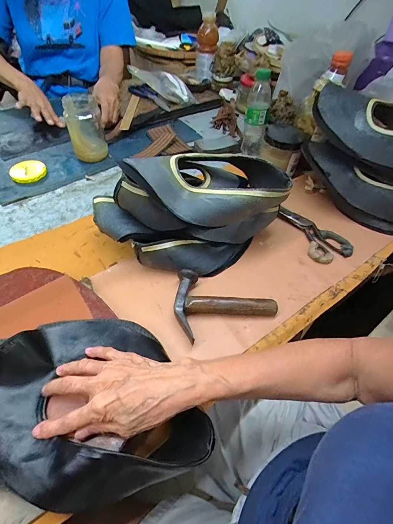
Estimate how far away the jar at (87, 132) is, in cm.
64.9
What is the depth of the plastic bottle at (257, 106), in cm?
65.7
